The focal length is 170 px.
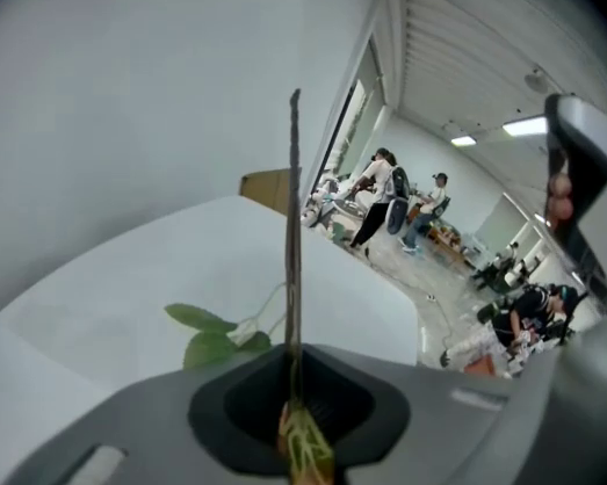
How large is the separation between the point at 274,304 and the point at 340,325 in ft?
0.38

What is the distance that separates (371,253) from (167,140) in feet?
8.55

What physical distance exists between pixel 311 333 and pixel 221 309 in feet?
0.46

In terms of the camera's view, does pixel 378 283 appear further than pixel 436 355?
No

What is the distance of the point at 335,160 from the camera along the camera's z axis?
329.5cm

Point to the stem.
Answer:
(293, 222)

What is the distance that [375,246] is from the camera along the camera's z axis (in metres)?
2.73

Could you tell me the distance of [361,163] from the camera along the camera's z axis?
180.69 inches

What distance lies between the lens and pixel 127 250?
0.728ft

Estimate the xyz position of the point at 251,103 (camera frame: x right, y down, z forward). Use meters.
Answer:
(-0.182, -0.532, 0.561)

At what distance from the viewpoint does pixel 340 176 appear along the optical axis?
149.54 inches

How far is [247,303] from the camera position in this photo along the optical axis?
0.810ft

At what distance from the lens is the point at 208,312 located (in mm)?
212

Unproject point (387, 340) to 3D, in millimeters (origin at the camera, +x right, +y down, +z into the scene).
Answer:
(157, 175, 279)

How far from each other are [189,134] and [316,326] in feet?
2.00

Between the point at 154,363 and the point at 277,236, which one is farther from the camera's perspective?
the point at 277,236

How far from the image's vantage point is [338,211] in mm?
2580

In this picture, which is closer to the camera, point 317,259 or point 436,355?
point 317,259
